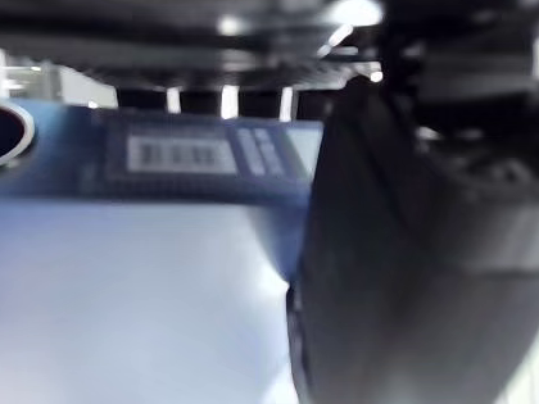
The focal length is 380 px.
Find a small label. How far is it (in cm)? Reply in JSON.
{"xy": [176, 153], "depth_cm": 7.6}
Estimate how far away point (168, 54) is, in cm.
6.0
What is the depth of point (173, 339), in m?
0.089
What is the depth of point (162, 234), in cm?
7.1
